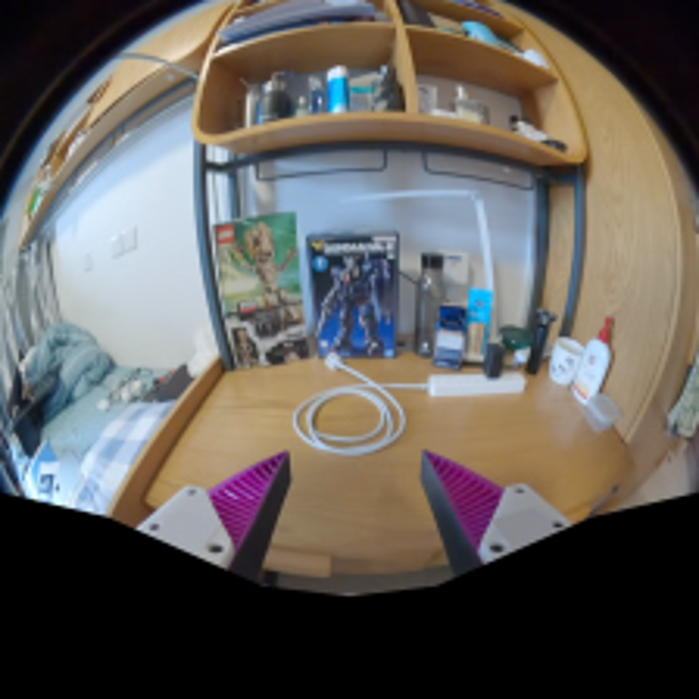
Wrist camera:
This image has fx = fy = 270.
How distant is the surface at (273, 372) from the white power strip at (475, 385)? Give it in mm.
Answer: approx 459 mm
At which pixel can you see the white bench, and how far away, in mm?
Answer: I don't see any white bench in this image.
